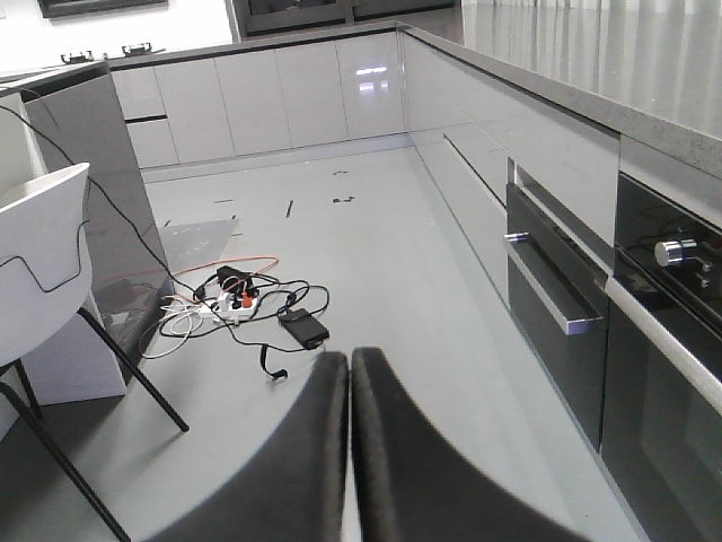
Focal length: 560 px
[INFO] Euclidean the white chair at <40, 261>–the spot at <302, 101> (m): 2.80
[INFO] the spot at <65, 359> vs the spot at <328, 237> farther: spot at <328, 237>
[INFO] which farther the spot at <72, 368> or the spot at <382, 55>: spot at <382, 55>
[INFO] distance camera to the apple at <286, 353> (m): Apple not found.
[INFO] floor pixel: <389, 289>
